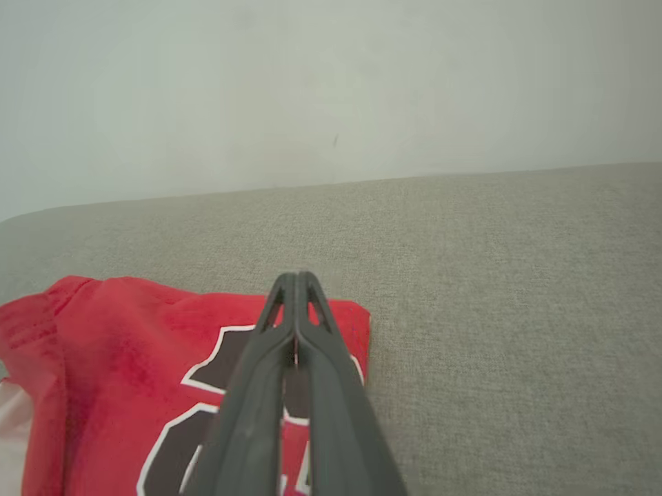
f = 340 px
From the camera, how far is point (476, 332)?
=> 186 millimeters
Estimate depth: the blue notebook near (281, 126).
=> can't see any blue notebook
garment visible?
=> yep
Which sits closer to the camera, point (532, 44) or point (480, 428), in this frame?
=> point (480, 428)
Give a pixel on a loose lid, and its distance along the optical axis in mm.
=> no loose lid visible
